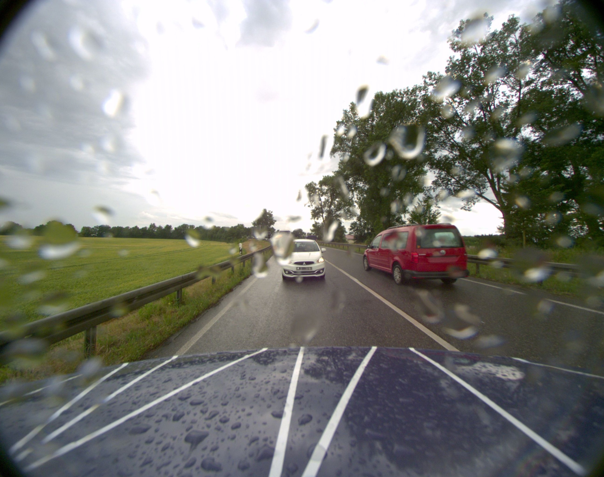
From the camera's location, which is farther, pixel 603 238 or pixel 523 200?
pixel 603 238

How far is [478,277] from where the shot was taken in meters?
4.21

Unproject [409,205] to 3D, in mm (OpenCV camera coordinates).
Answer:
(27478, -9113, 54834)

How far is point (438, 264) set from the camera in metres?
4.60

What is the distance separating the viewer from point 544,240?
2520 centimetres

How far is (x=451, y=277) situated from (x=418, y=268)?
103 cm

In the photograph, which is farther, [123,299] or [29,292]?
[29,292]

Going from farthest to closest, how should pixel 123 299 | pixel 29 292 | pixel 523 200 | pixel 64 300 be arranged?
pixel 523 200
pixel 29 292
pixel 64 300
pixel 123 299

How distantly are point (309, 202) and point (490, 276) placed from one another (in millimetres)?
62329

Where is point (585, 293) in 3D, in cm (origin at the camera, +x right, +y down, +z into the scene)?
(762, 142, 573)

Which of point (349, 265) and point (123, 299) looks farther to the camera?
point (349, 265)

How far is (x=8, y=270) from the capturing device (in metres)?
16.6

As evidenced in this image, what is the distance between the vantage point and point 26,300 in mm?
9143

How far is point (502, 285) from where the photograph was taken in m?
4.21

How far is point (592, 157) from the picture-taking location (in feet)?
67.5

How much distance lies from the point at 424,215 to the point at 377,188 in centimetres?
1775

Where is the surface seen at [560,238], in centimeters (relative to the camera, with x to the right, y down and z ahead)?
(2848, -29, 2347)

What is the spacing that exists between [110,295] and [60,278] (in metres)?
8.89

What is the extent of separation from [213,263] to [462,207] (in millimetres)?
37793

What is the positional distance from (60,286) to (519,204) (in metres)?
29.0

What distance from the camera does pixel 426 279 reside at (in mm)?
5115

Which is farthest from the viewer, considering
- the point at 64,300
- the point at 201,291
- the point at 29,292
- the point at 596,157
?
the point at 596,157

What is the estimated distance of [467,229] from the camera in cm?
437
